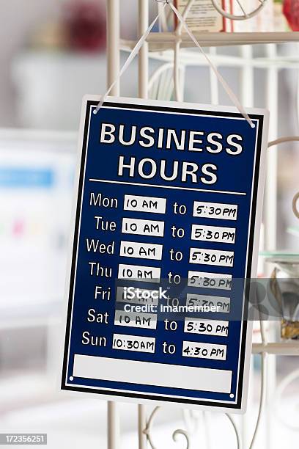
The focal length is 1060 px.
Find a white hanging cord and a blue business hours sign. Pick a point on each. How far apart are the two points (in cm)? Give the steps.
White hanging cord: pixel (130, 59), depth ~ 102.8 cm
Blue business hours sign: pixel (165, 253), depth ~ 102.5 cm
Difference in the image plane ~ 19.1 cm
Depth difference = 102.8 - 102.5 = 0.3 cm
Straight-line distance = sqrt(difference in the image plane**2 + depth difference**2) = sqrt(19.1**2 + 0.3**2) = 19.1 cm
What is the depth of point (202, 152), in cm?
101.6
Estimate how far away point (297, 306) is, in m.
1.202
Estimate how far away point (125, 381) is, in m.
1.024
